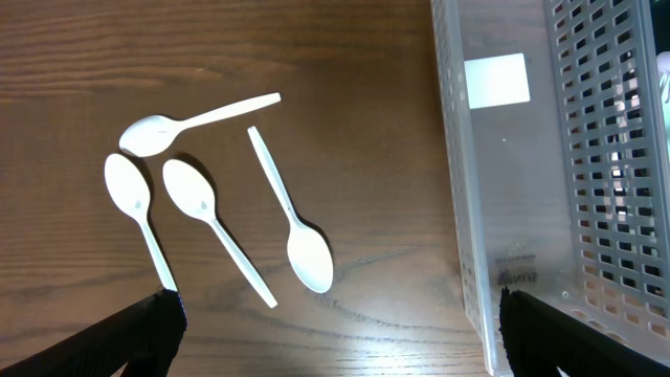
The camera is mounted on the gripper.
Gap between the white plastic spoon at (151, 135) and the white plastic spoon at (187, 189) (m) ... 0.015
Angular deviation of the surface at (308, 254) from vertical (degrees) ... 83
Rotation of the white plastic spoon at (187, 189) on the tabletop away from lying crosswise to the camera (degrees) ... 47
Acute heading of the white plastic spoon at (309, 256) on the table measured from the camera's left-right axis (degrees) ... 61
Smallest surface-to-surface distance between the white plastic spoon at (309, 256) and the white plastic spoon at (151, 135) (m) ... 0.014
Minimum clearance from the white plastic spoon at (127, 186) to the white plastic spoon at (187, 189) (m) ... 0.019
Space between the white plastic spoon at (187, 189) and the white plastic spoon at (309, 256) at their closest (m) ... 0.035
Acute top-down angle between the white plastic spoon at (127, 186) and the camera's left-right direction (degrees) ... 65
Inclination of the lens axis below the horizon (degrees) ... 86
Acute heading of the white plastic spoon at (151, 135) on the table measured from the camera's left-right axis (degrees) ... 17
